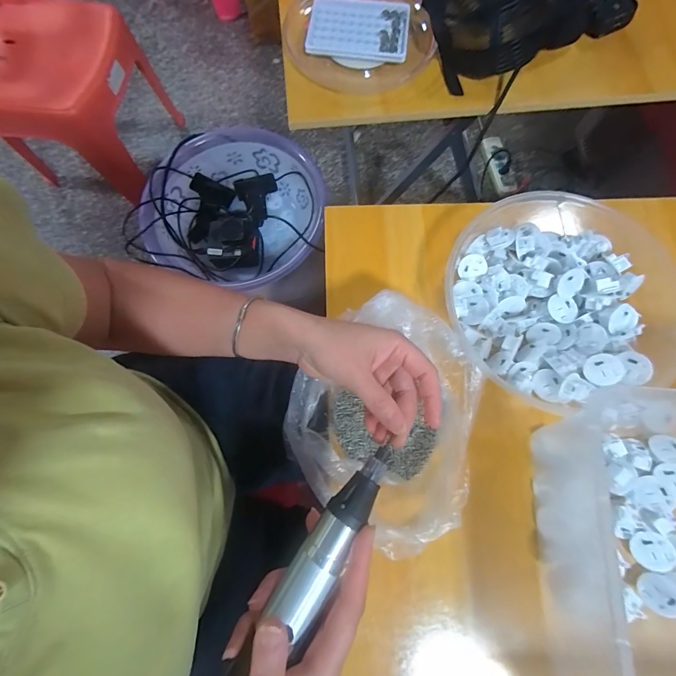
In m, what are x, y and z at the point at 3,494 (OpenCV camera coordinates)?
(-0.163, 0.075, 0.188)

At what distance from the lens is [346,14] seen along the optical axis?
494 millimetres

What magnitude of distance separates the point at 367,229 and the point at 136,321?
0.918 ft

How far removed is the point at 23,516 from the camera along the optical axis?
7.70 inches

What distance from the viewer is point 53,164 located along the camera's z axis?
4.373 ft

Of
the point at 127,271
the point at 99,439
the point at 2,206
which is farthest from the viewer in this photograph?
the point at 127,271

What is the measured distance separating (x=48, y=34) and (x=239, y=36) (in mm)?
621

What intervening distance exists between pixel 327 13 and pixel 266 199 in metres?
0.304

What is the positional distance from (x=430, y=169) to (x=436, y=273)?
0.822m

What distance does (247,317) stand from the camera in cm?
31.6

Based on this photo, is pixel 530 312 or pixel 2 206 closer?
pixel 2 206

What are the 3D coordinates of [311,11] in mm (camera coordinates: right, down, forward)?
(-37, -470, 498)

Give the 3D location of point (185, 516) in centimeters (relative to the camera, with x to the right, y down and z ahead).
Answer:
(-9.9, 11.5, 25.1)

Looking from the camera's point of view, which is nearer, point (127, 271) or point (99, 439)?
point (99, 439)

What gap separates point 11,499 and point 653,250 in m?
0.618

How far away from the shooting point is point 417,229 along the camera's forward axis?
45.0 cm

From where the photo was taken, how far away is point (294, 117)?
1.519 ft

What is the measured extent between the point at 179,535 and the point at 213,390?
220mm

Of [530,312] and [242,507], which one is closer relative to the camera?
[530,312]

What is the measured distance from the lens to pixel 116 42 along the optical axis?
95.8cm

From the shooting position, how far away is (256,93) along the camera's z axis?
1.248 meters

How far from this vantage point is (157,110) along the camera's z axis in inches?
50.99

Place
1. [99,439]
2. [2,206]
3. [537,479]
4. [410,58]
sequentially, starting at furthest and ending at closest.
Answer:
[410,58] → [537,479] → [2,206] → [99,439]
